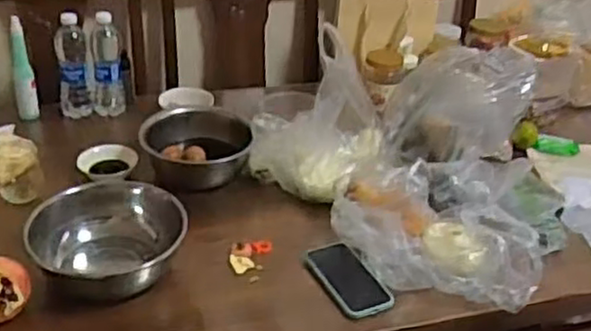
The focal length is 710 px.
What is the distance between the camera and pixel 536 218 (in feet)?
3.969

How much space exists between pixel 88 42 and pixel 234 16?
36.2 centimetres

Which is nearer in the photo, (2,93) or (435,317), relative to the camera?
(435,317)

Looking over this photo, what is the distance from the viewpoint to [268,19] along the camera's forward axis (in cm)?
167.9

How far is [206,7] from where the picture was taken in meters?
1.631

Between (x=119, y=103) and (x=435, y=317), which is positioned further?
(x=119, y=103)

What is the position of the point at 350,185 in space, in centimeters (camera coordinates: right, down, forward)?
(9.5, 3.5, 124.3)

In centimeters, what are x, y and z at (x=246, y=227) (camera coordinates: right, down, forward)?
(-8.6, 10.8, 124.5)

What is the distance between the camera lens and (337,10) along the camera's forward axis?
1.611 m

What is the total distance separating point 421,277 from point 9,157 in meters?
0.744

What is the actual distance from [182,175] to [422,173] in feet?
1.490

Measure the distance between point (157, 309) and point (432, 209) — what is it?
1.638 feet

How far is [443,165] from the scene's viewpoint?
122.3 centimetres

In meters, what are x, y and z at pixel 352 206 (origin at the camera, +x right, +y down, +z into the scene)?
(0.090, 0.064, 1.120)

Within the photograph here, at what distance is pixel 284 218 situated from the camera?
1.260m

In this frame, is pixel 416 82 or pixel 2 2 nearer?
pixel 416 82

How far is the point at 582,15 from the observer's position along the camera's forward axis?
1.529 meters

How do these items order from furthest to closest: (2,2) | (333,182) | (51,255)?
(2,2) → (333,182) → (51,255)

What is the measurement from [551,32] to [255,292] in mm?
855

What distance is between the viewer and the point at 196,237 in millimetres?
1227

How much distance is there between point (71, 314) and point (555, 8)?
1217mm

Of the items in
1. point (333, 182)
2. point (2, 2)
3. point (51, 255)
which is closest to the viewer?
point (51, 255)

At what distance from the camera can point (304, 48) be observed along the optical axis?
174.8 centimetres
